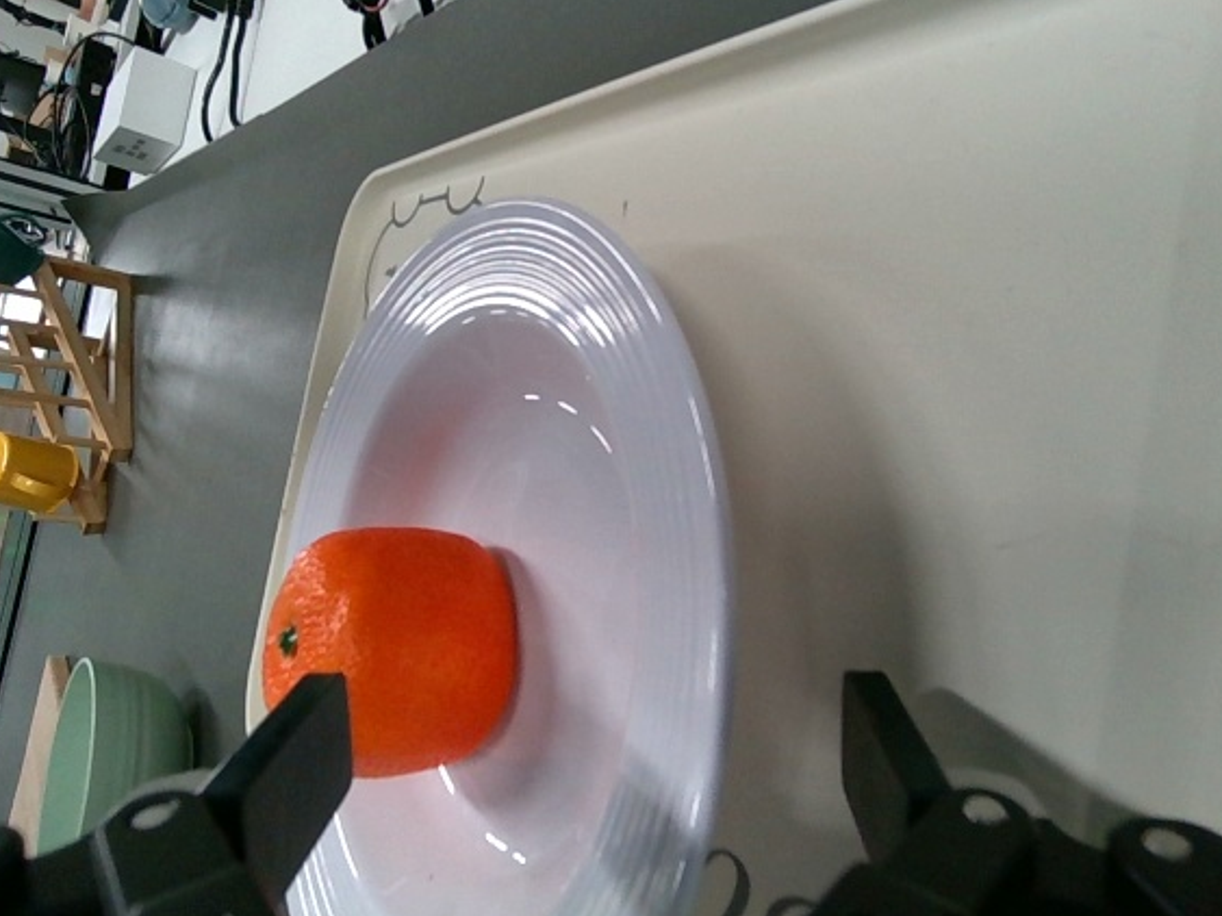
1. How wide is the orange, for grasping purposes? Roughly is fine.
7cm
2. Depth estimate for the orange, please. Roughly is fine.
21cm
